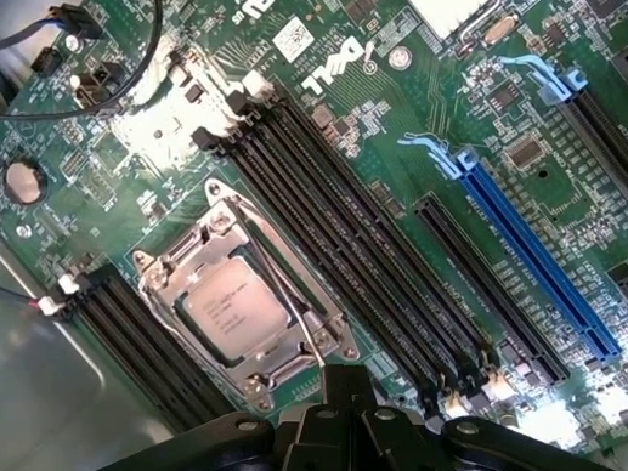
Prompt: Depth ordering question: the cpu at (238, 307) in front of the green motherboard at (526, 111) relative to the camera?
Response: No.

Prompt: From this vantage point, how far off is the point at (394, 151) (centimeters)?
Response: About 18.9 cm.

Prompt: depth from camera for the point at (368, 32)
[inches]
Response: About 7.1 in.

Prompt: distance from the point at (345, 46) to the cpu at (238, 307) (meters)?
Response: About 0.120 m.

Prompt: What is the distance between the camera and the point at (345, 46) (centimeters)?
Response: About 18.3 cm.

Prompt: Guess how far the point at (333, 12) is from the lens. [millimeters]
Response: About 180 mm.

